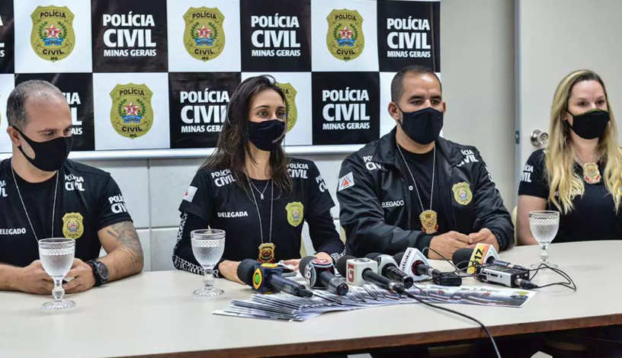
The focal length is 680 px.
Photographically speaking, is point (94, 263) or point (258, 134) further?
point (258, 134)

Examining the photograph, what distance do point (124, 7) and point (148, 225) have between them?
108 centimetres

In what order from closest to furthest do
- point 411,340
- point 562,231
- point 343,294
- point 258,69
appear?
point 411,340 → point 343,294 → point 562,231 → point 258,69

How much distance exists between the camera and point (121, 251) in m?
2.20

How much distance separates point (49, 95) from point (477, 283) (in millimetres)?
1579

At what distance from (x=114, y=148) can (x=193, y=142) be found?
0.38 metres

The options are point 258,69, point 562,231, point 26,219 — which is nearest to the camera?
point 26,219

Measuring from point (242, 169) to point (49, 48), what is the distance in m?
1.27

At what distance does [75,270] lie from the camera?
1.93 metres

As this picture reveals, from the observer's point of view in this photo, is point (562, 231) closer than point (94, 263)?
No

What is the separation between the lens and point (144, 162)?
3369mm

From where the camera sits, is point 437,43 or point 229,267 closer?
point 229,267

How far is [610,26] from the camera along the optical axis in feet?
13.0

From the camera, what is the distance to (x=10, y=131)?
241 cm

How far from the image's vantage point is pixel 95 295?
1895mm

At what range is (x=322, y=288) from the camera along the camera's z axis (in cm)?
188

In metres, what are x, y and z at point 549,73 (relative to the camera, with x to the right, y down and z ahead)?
(1.36, -0.60, 3.85)

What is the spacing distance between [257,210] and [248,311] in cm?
100

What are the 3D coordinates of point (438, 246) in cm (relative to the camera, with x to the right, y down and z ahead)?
(45, 24, 236)

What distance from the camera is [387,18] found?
11.9ft

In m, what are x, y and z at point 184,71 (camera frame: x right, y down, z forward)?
(-0.63, -0.54, 3.39)

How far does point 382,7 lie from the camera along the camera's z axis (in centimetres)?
363

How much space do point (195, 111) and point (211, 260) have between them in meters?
1.66
